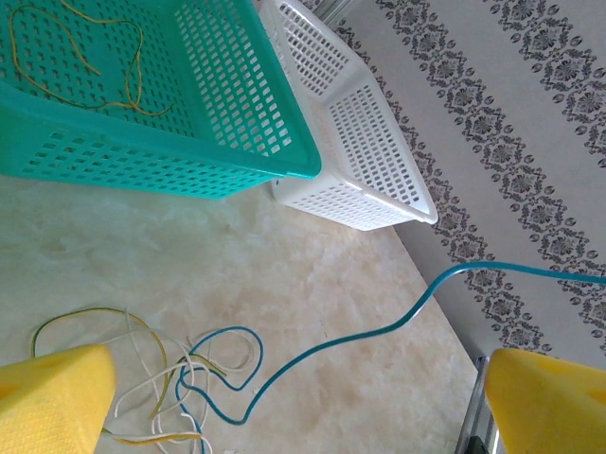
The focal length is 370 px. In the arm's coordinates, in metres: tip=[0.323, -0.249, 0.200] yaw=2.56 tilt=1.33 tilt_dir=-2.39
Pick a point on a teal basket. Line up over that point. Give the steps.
Teal basket: at (237, 180)
Spot straight below the gripper: below the image
Offset right in the image ≈ 0.037 m
Offset up in the image ≈ 0.216 m
Image right, in the arm's axes = (cos(yaw), sin(yaw)) = (cos(2.56), sin(2.56)) = (-0.836, 0.549)
Image up, in the arm's axes = (-sin(yaw), cos(yaw)) = (-0.549, -0.836)
Move = offset right · image right + offset up · image up = 0.037 · (-0.836, 0.549) + 0.216 · (-0.549, -0.836) = (-0.150, -0.160) m
Goal = tip + move = (0.323, -0.249) + (-0.150, -0.160) = (0.173, -0.409) m
Length of the move = √((-0.150)² + (-0.160)²) = 0.219 m
Lined up to begin with (within 0.02 m)? 0.219 ≥ 0.02, so no
